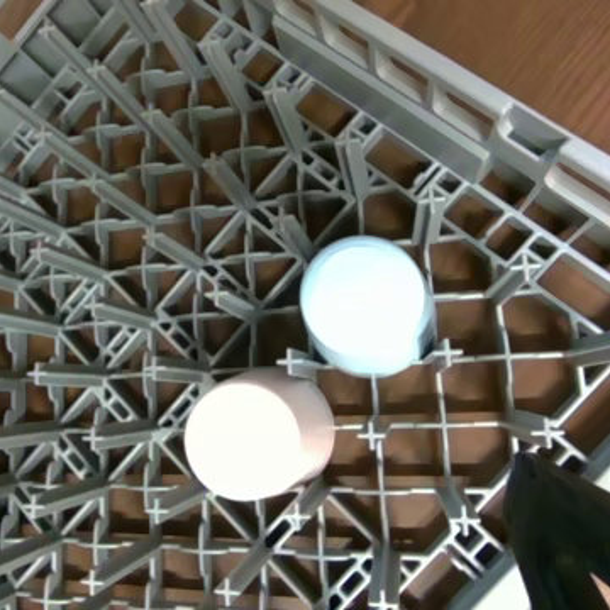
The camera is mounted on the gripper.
In this image, the grey rack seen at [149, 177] sits on the gripper's left.
Along where the gripper points, the separation between its tips and the grey rack is 33.7cm.
Relative to the gripper, the light blue cup is on the right.
